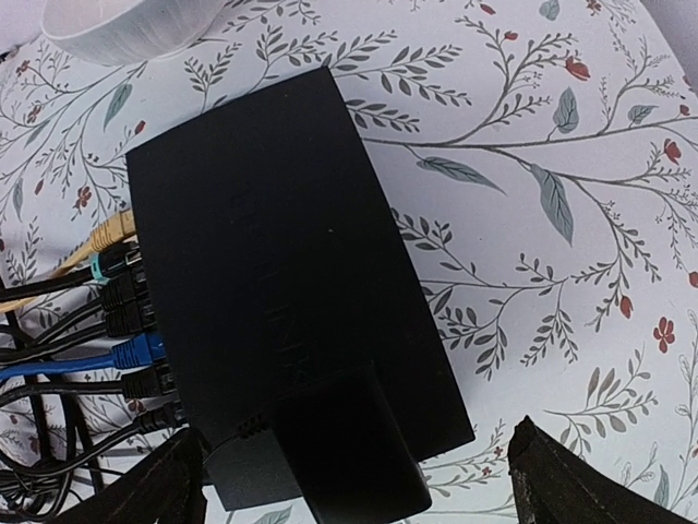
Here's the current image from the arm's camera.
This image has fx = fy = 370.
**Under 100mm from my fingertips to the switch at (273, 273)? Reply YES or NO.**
YES

